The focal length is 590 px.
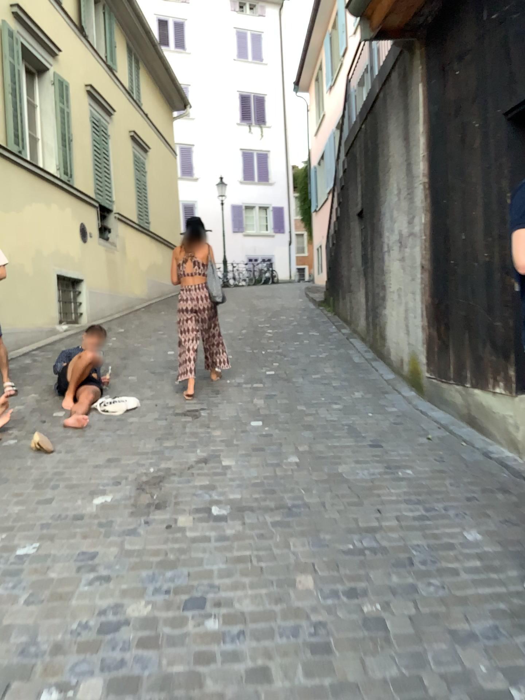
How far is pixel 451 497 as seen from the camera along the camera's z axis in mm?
3180

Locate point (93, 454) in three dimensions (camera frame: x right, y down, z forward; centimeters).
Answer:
(-111, 73, 387)

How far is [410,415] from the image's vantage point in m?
4.70

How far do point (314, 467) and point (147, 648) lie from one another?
71.8 inches

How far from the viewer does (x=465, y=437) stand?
13.7 ft

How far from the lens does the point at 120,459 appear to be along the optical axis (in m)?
3.78

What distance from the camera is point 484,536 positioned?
2.75 m

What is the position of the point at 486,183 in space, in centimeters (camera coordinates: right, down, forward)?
(146, -103, 380)

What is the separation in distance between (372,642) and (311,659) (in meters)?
0.22

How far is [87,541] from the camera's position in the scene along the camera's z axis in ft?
8.91

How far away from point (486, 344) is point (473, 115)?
155 centimetres

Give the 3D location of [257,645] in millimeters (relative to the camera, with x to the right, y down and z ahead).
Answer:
(-15, 1033, 2002)

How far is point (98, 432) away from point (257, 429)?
1170 mm

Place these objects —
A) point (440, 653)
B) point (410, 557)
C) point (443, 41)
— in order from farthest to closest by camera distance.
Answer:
point (443, 41) → point (410, 557) → point (440, 653)

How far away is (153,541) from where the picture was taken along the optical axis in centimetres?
272

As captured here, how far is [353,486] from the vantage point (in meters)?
3.34

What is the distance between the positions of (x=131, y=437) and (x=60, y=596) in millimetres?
1971

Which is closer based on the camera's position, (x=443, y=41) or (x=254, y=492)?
(x=254, y=492)

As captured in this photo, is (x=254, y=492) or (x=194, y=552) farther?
(x=254, y=492)

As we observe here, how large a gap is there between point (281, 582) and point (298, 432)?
6.54 ft

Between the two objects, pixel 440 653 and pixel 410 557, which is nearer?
pixel 440 653

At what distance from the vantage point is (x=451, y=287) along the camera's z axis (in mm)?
4430

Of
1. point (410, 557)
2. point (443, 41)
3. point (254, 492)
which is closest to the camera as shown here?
point (410, 557)
